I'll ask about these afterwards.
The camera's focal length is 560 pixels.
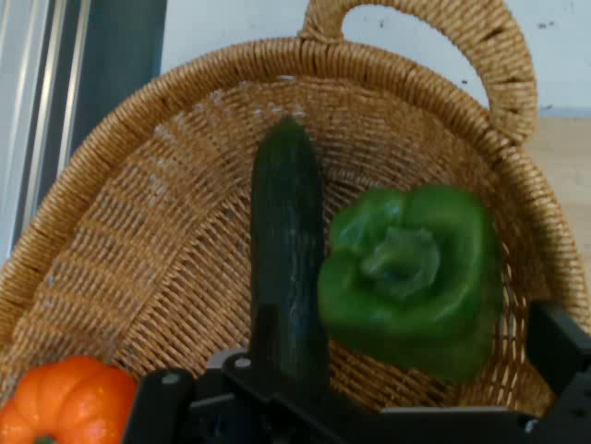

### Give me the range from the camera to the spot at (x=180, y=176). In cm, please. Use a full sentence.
The photo places the spot at (x=180, y=176) at a depth of 32.8cm.

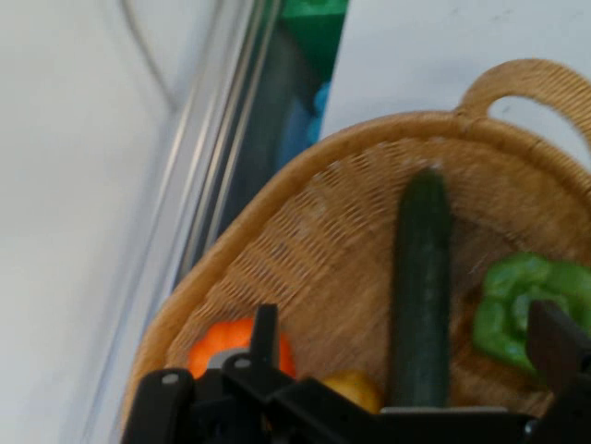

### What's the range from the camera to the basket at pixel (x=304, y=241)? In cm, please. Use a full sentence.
Measured from the camera, the basket at pixel (x=304, y=241) is 44.0cm away.

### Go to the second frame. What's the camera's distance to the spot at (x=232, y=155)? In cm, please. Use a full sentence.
The spot at (x=232, y=155) appears at a camera distance of 60.2cm.

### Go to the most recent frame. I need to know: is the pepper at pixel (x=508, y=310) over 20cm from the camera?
Yes

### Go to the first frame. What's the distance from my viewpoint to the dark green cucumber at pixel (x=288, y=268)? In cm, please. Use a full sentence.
The depth of the dark green cucumber at pixel (x=288, y=268) is 26.9cm.

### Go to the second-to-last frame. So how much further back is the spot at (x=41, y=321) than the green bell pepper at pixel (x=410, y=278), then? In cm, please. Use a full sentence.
Measured from the camera, the spot at (x=41, y=321) sits behind the green bell pepper at pixel (x=410, y=278) by 9.4cm.

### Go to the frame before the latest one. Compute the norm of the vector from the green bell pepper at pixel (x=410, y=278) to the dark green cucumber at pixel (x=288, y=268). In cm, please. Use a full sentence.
From the green bell pepper at pixel (x=410, y=278) to the dark green cucumber at pixel (x=288, y=268) it is 6.7cm.

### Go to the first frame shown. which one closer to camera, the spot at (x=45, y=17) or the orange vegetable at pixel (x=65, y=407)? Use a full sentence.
The nearer to the camera, of the spot at (x=45, y=17) and the orange vegetable at pixel (x=65, y=407), is the orange vegetable at pixel (x=65, y=407).

